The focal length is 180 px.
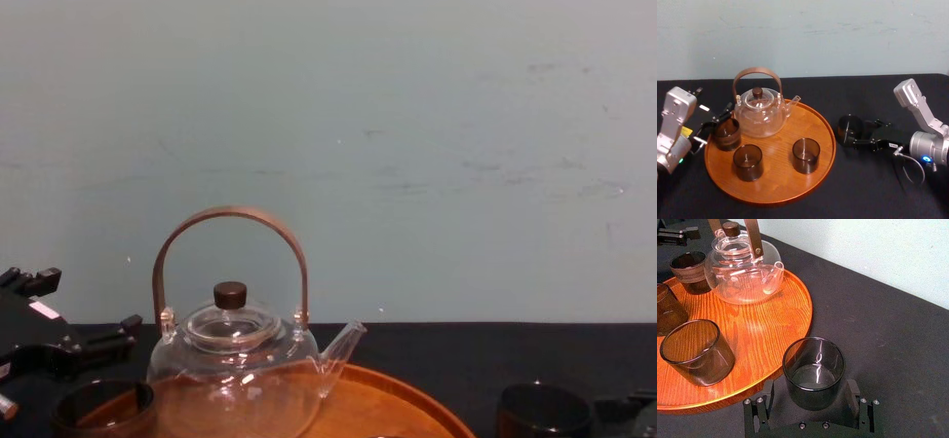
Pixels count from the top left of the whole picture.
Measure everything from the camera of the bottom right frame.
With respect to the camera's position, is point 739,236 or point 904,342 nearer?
point 904,342

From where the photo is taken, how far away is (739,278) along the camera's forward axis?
0.964ft

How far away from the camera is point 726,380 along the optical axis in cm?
23.5

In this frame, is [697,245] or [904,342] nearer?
[904,342]

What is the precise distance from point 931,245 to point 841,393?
0.279m

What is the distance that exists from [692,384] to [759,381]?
9.6 centimetres

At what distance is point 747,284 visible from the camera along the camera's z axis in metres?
0.300

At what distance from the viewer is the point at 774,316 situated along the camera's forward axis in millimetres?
314

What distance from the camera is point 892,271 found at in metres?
0.358

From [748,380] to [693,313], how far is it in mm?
188

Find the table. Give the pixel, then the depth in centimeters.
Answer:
(884,333), 28.4 centimeters

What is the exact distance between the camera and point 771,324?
0.301 m

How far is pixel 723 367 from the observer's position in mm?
228

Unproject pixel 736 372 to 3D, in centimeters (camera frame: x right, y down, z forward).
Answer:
(-9.1, 5.7, 24.3)

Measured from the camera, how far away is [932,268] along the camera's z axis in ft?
1.006

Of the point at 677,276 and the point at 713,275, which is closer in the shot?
the point at 713,275

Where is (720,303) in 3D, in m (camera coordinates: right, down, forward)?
(-0.161, -0.053, 0.345)

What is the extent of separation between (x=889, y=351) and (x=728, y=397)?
22.4cm

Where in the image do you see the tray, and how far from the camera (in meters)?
(771,329), 0.294 meters
